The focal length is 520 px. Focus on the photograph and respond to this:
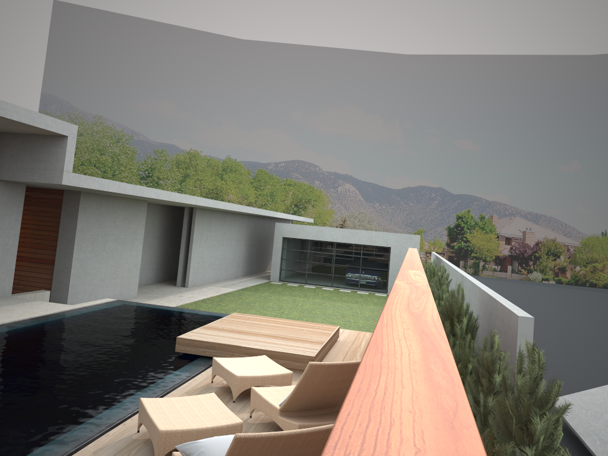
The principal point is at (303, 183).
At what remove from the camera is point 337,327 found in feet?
30.6

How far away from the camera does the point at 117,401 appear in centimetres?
540

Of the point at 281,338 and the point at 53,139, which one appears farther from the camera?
the point at 53,139

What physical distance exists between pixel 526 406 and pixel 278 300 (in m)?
15.4

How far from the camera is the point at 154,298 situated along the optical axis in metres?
16.1

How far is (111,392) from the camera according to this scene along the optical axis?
5.67m

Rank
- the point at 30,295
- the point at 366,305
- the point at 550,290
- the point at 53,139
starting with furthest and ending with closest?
the point at 550,290 > the point at 366,305 > the point at 30,295 > the point at 53,139

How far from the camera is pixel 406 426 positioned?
0.55 m

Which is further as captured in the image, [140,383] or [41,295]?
[41,295]

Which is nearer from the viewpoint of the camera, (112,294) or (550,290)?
(112,294)

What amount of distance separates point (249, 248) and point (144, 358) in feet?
63.5

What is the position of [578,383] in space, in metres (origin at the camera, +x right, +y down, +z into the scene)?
(6.62, 4.80, 12.64)

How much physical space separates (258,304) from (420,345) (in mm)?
16502

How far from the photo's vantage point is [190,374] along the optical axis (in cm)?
655

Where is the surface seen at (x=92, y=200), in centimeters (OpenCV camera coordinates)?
(-536, 43, 1332)

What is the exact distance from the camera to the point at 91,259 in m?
13.4

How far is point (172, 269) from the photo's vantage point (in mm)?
21378

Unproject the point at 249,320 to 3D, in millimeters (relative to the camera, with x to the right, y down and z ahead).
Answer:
(-951, 2397, 9184)

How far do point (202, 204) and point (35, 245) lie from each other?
15.9ft

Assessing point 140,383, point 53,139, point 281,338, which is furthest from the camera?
point 53,139

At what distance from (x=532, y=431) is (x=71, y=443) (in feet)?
11.7

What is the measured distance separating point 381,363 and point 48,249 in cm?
1401

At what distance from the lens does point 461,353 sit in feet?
22.7
